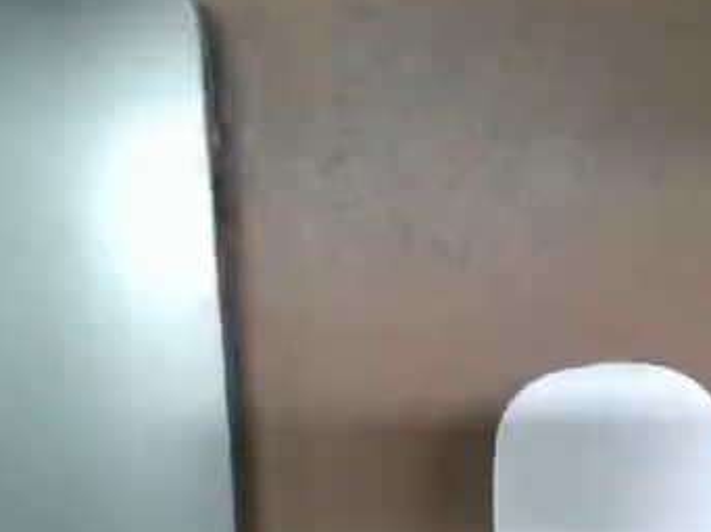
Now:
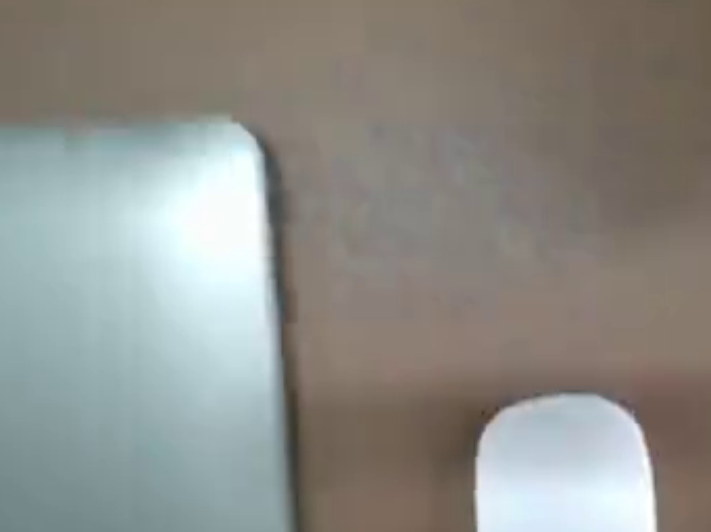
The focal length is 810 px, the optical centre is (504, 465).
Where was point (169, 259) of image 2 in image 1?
[74, 176]
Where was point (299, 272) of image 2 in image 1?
[253, 197]
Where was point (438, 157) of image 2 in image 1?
[442, 41]
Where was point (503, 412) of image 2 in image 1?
[530, 385]
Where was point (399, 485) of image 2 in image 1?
[387, 487]
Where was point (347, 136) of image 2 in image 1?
[318, 13]
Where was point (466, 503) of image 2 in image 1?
[478, 512]
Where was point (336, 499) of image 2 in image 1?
[303, 507]
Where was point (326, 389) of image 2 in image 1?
[289, 356]
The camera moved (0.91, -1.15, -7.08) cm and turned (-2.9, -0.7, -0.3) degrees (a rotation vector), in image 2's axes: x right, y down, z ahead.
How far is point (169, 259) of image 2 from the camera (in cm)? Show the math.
Same point in image 1: (74, 176)
Lens distortion: small
With the camera's turn undone = (74, 176) rotated by (2.9, 0.7, 0.3) degrees = (80, 129)
Disparity in y = 129 - 259 = -130 px
Pixels from centre = 129 - 465 = -336 px
Depth = (focal length · move down - pixels from centre · move ahead) / disparity = (810 · (-1.15) - (-336) · (-7.08)) / (-130) = (-931.5 - 2378.88) / (-130) = -3310.38 / (-130) = 25.5 cm
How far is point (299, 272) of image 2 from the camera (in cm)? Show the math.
Same point in image 1: (253, 197)
Lens distortion: small
With the camera's turn undone = (253, 197) rotated by (2.9, 0.7, 0.3) degrees = (261, 150)
Disparity in y = 150 - 272 = -122 px
Pixels from centre = 150 - 465 = -315 px
Depth = (focal length · move down - pixels from centre · move ahead) / disparity = (810 · (-1.15) - (-315) · (-7.08)) / (-122) = (-931.5 - 2230.2) / (-122) = -3161.7 / (-122) = 25.9 cm
